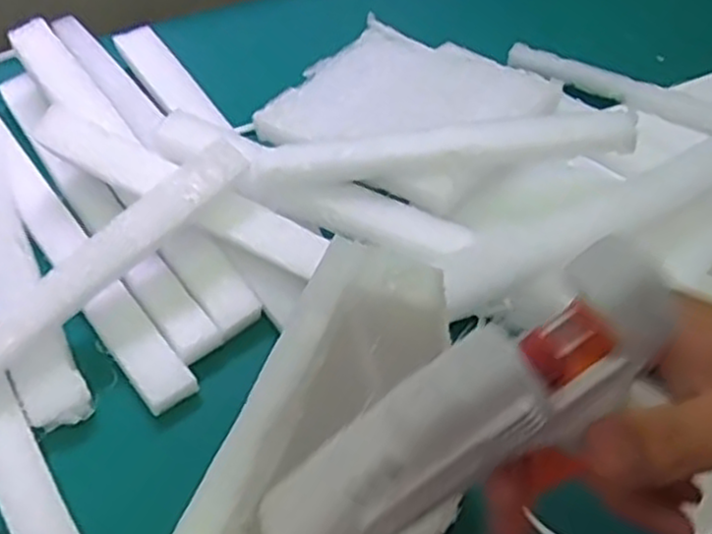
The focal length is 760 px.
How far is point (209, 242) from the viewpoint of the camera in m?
0.507

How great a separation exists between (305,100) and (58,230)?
197mm

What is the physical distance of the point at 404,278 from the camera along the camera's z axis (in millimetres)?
286

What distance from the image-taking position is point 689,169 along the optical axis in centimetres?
51.4

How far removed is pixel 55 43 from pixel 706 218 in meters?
0.492

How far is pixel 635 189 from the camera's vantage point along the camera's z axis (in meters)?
0.480

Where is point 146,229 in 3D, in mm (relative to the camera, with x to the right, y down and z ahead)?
(-127, -23, 464)

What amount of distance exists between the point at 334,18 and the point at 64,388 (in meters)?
0.435

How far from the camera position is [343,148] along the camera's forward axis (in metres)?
0.495

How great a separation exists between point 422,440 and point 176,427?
1.006 ft

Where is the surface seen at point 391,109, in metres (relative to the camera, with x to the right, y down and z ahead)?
(0.026, -0.112, 0.535)

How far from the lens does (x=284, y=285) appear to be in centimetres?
48.4

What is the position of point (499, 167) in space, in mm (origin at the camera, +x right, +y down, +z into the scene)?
(91, -63, 476)

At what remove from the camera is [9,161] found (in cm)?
56.1

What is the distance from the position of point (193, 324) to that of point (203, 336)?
12 mm

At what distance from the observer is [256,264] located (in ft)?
1.607

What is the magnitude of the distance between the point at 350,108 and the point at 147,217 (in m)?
0.167

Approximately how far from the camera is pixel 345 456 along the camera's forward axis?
18.6 cm
